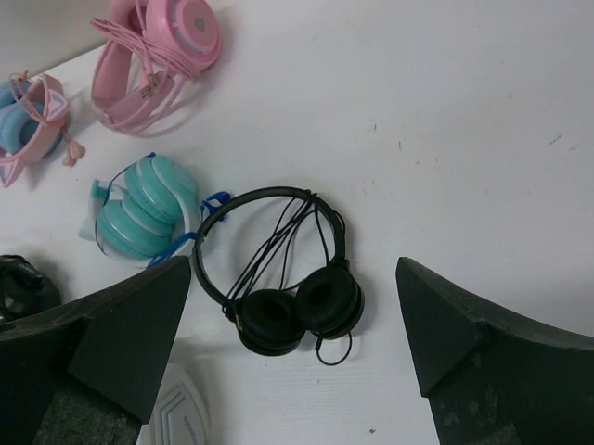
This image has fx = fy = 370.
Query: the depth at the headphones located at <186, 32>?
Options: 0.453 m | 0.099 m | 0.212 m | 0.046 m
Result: 0.453 m
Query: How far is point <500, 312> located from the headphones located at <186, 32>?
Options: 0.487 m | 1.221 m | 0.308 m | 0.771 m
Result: 0.487 m
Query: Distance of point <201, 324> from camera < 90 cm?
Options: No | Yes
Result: Yes
